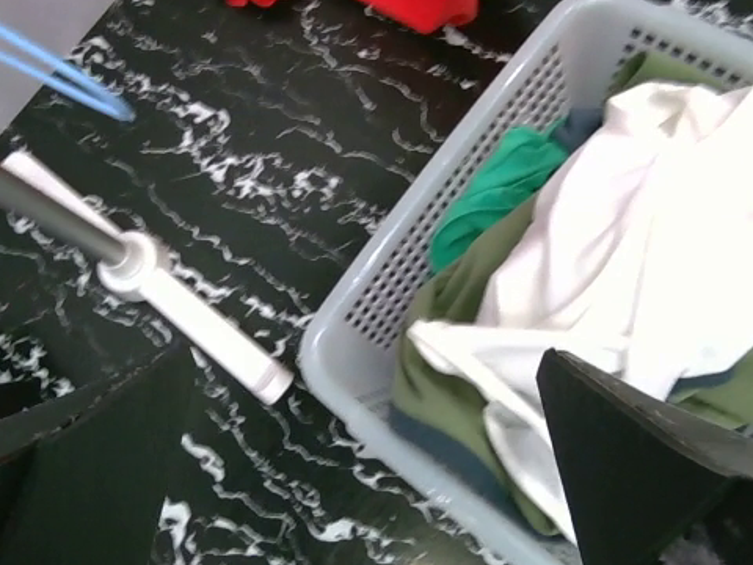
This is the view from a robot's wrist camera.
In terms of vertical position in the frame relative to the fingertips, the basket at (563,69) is further up.
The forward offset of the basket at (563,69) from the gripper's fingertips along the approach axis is 34 cm.
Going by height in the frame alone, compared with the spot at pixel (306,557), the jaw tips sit higher.
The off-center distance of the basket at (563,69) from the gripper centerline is 14 cm to the right.
